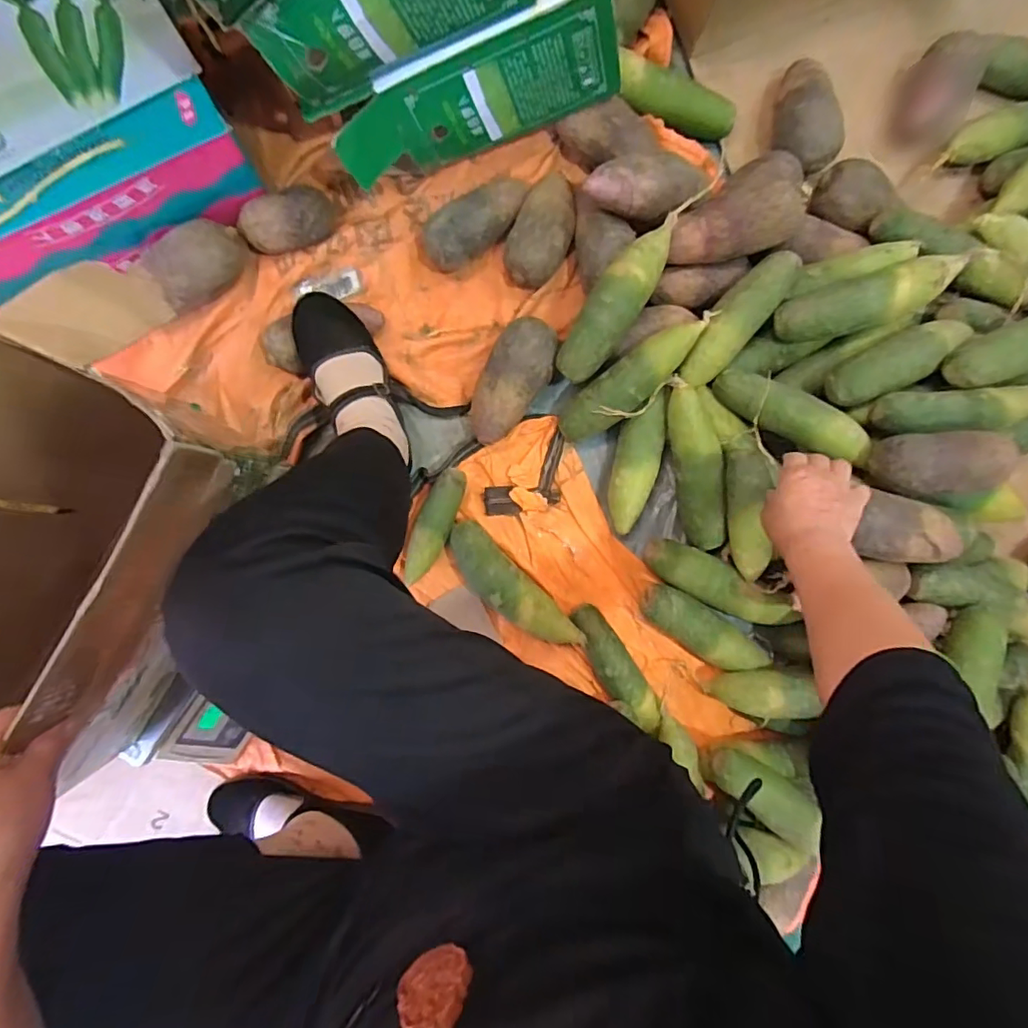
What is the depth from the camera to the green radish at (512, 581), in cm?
68.3
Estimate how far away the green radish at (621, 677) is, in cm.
69.3
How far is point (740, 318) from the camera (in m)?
0.628
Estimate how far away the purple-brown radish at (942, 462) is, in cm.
58.7
